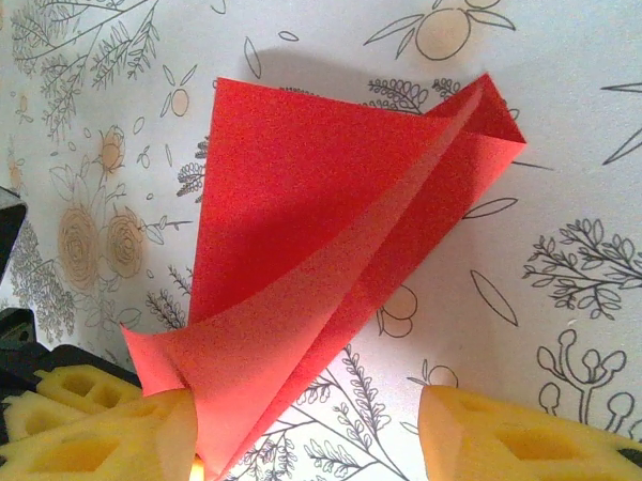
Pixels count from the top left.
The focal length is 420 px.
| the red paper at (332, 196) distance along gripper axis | 3 centimetres. |
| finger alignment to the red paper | Right by 1 centimetre / up by 4 centimetres. |
